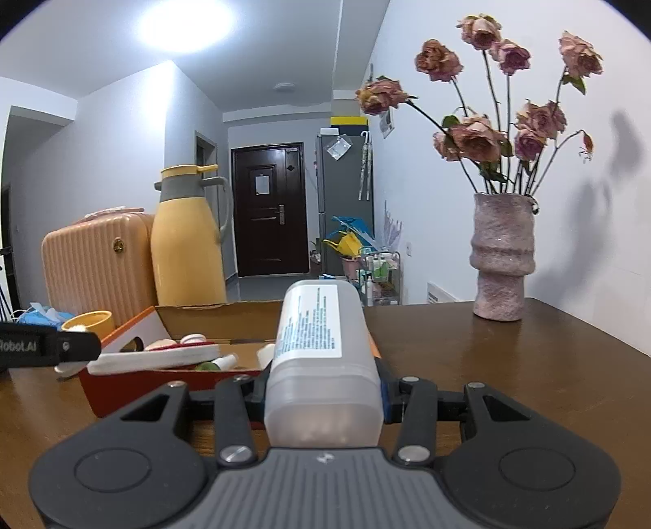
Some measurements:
Need depth of the spot at (283, 100) from the camera.
Answer: 3.79m
Who's closer to the camera, the spot at (400, 123) or the spot at (388, 295)?
Answer: The spot at (400, 123)
Could you estimate how far the spot at (97, 171) is from the camera?
Answer: 2.30m
What's the camera's distance to the spot at (402, 283)?
Answer: 2.09m
